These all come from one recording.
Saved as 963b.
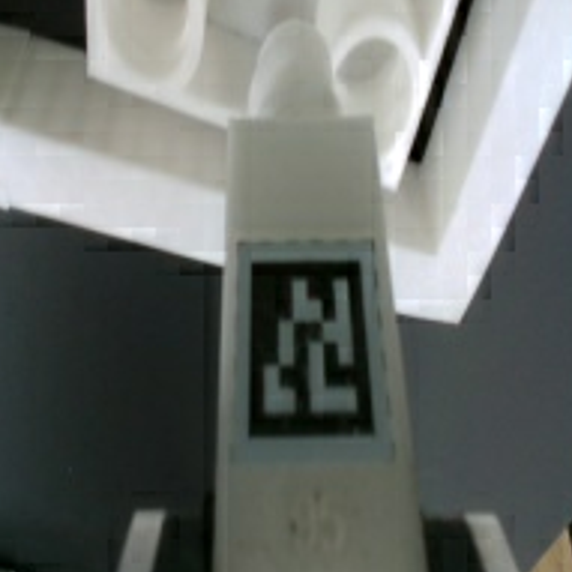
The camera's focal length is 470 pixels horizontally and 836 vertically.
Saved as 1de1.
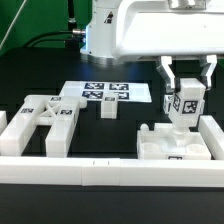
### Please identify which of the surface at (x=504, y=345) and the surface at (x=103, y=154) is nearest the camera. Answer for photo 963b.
The surface at (x=103, y=154).

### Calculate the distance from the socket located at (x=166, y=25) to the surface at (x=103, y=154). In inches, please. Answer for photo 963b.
1.3 in.

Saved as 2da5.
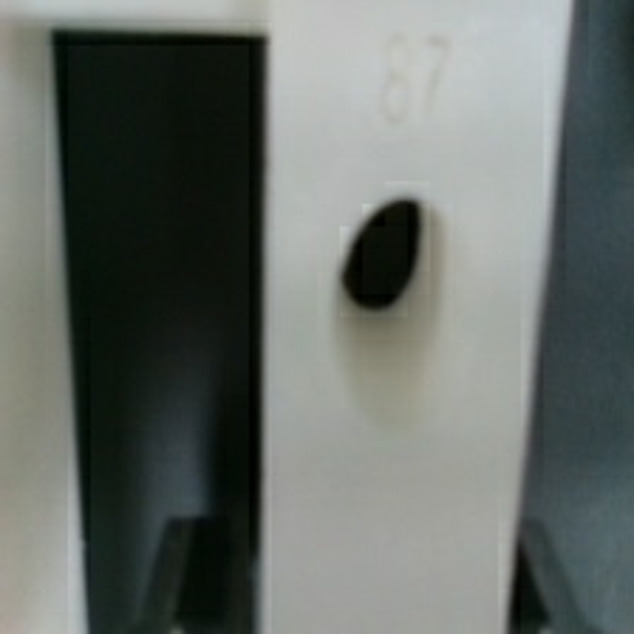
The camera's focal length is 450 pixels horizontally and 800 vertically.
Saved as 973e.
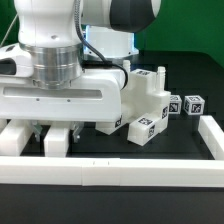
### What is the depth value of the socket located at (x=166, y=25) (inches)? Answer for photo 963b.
5.8 in.

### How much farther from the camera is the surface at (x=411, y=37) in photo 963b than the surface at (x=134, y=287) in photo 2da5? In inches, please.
2.4 in.

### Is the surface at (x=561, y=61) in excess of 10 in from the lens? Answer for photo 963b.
No.

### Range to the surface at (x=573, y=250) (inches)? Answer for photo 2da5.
3.1 in.

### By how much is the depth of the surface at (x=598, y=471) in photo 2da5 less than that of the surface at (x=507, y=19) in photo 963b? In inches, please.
2.4 in.

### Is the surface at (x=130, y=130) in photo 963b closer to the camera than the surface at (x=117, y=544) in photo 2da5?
No.

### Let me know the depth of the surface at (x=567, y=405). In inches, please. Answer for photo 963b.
10.5 in.

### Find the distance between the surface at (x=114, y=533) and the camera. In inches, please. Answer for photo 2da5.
3.4 in.

